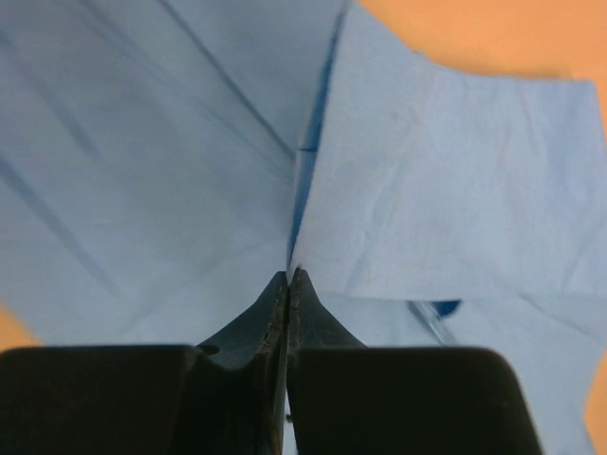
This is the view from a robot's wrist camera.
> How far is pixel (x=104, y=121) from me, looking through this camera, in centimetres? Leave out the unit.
19.7
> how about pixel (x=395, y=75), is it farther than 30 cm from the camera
nope
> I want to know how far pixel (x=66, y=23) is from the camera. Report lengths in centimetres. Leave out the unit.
18.4
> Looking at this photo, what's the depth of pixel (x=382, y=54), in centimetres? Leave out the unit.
22.3
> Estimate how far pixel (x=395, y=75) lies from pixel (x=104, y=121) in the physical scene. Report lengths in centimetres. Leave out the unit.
16.7
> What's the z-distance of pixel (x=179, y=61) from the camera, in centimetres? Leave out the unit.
19.9
